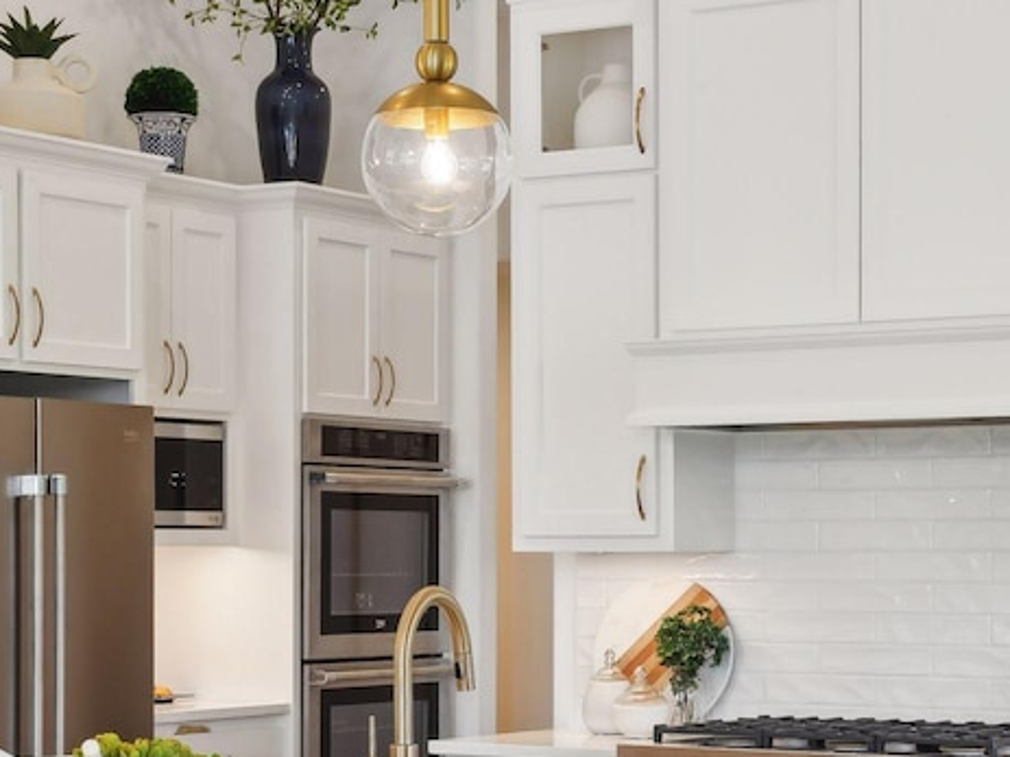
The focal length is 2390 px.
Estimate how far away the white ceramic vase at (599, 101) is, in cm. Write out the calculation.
Endpoints: (607, 63), (607, 149)
Real size ~ 19.9 cm
Size in the image = 149 - 63 = 86 px
Distance from the camera = focal length * real size / size in the image = 2390 * 19.9 / 86 = 553.0 cm
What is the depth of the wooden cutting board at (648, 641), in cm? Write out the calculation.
Endpoints: (627, 683), (717, 599)
Real size ~ 29.2 cm
Size in the image = sqrt((717 - 627)**2 + (683 - 599)**2) = 123 px
Distance from the camera = focal length * real size / size in the image = 2390 * 29.2 / 123 = 567.4 cm
